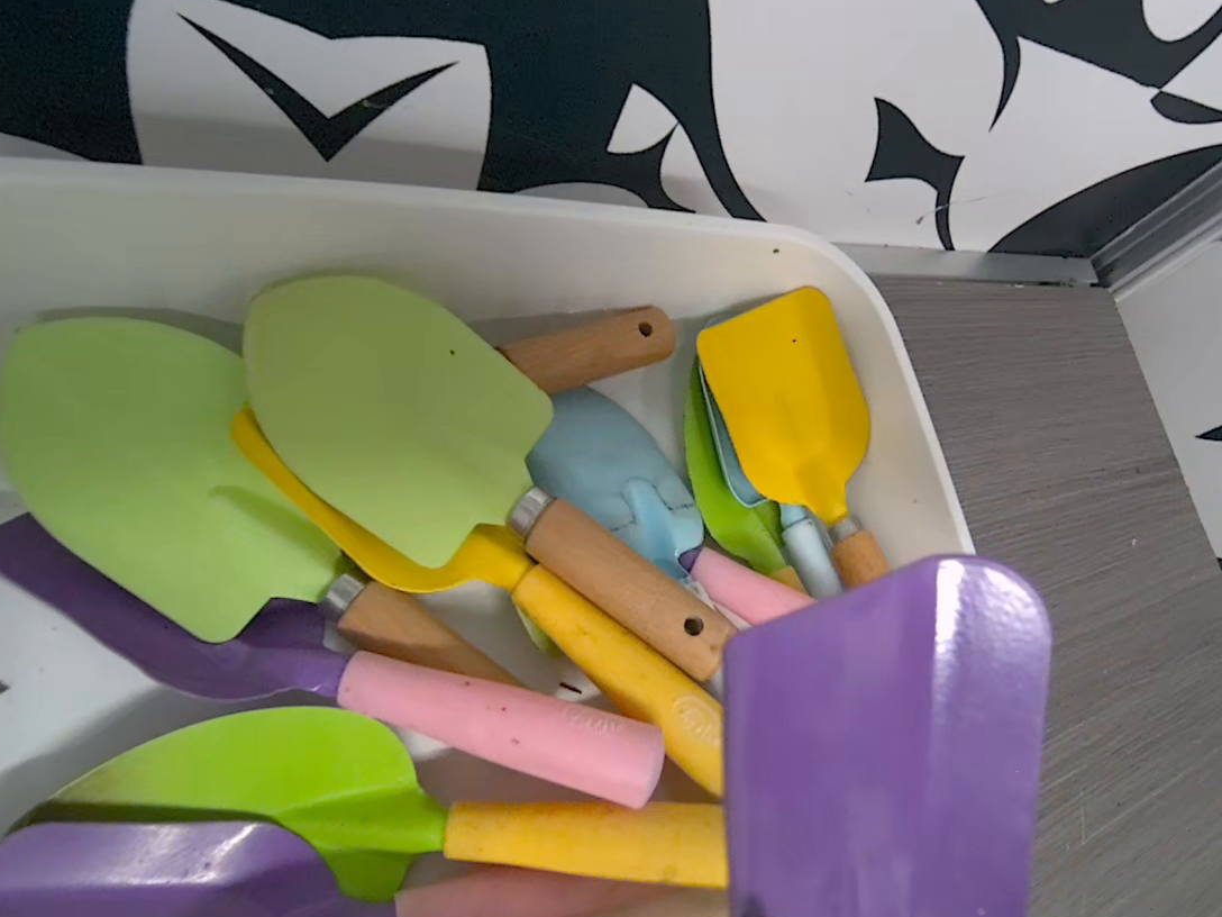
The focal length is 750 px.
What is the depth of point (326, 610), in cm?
24.2
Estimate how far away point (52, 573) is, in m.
0.209
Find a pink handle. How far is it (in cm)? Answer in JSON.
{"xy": [592, 750], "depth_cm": 23.2}
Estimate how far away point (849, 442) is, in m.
0.333
